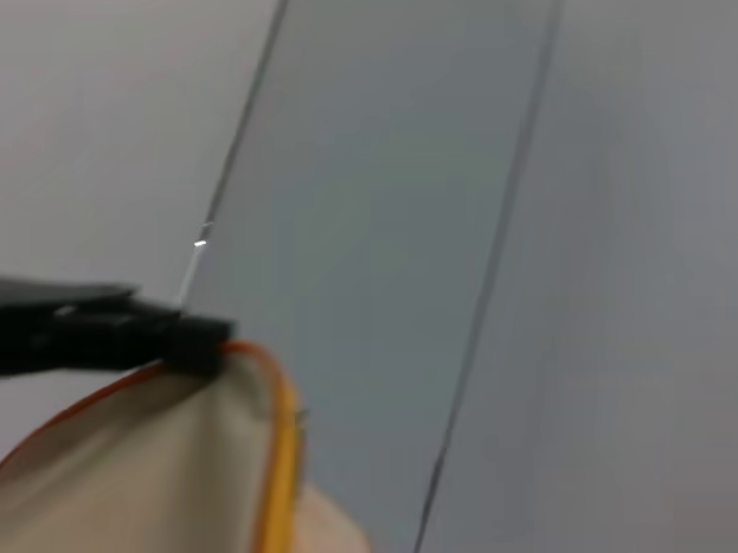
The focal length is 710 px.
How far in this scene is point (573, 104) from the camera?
579 millimetres

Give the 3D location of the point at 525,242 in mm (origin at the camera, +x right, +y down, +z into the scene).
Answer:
(129, -28, 589)

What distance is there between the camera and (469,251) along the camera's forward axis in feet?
2.050

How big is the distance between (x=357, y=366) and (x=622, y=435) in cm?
25.0

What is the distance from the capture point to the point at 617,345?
1.665 feet

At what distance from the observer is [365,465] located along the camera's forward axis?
619mm

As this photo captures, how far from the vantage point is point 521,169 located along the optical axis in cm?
60.9

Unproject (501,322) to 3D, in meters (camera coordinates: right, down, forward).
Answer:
(0.108, 0.038, 0.583)

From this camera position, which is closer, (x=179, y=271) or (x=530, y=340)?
(x=530, y=340)

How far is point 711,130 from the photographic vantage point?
0.503m

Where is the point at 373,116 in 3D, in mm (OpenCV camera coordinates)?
(5, -164, 738)

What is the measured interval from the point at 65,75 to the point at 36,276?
8.30 inches

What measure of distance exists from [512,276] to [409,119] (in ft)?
0.696

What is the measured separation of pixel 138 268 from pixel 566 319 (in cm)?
50.3

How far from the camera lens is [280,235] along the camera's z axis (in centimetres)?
78.5

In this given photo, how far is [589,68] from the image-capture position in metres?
0.581

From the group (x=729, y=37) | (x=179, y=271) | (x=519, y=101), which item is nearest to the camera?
(x=729, y=37)

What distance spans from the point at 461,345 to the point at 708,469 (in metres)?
0.212

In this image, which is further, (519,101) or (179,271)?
(179,271)

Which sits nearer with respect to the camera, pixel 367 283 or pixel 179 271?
pixel 367 283

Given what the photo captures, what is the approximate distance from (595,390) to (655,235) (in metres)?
0.118

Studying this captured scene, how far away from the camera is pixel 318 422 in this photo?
0.666 meters

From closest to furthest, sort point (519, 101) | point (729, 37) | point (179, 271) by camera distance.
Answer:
1. point (729, 37)
2. point (519, 101)
3. point (179, 271)
